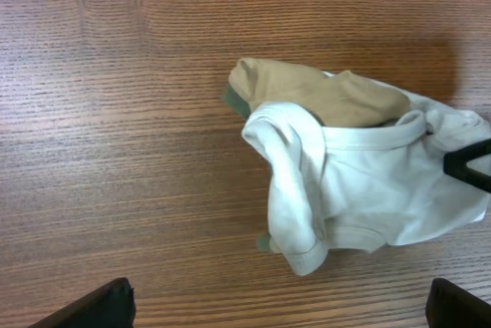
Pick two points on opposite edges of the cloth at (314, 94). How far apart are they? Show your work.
Actual span ≈ 12.3 cm
Edge pixels: (229, 83), (409, 108)
Span in the image = sqrt((409 - 229)^2 + (108 - 83)^2) = 182 px
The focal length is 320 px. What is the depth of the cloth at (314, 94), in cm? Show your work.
Distance = focal length * actual span / span in the image = 320 * 12.3 / 182 = 21.6 cm
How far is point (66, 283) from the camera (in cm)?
22.7
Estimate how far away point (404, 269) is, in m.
0.26
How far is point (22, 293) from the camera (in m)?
0.22
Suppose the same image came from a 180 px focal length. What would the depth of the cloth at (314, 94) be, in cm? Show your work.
Distance = focal length * actual span / span in the image = 180 * 12.3 / 182 = 12.2 cm
